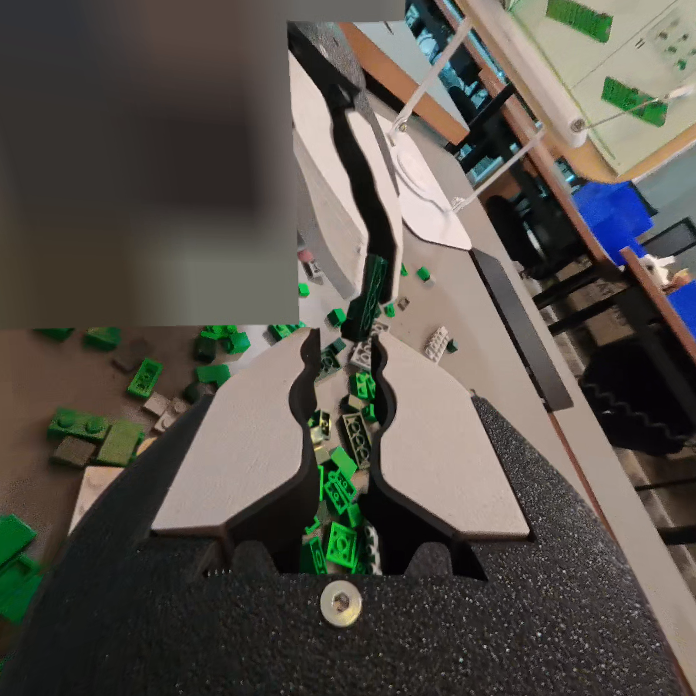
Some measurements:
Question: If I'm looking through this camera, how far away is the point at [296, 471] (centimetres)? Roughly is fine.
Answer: Roughly 7 centimetres from the viewpoint.

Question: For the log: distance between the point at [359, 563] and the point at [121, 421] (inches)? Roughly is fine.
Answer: Best guess: 5 inches.

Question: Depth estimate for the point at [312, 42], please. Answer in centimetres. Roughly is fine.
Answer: About 14 centimetres from the camera.

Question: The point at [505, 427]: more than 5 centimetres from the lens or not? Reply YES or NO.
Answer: YES.

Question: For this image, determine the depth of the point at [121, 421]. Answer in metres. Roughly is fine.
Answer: Looks like 0.13 metres.

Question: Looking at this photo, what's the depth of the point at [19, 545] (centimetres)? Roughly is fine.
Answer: 10 centimetres from the camera.

